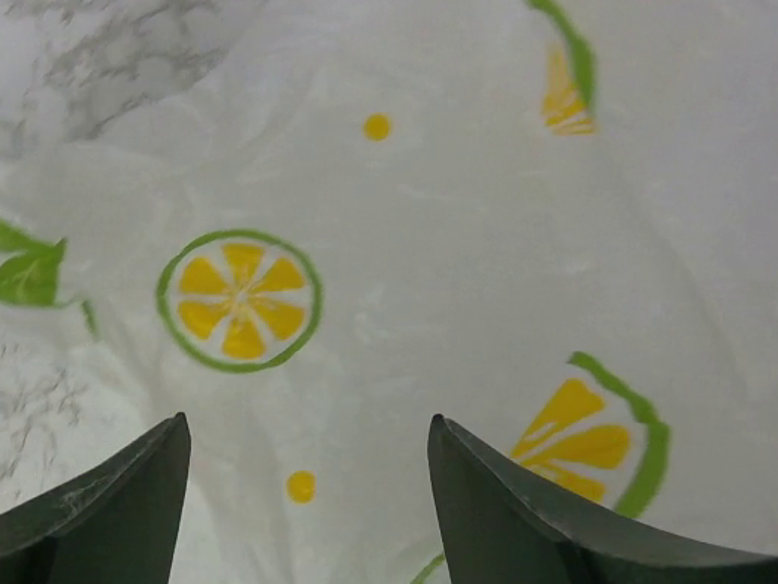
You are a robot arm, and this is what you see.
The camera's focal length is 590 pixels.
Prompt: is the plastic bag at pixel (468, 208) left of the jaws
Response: no

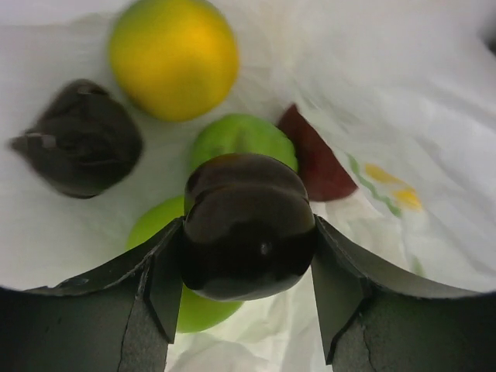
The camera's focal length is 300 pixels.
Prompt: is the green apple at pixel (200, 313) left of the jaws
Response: yes

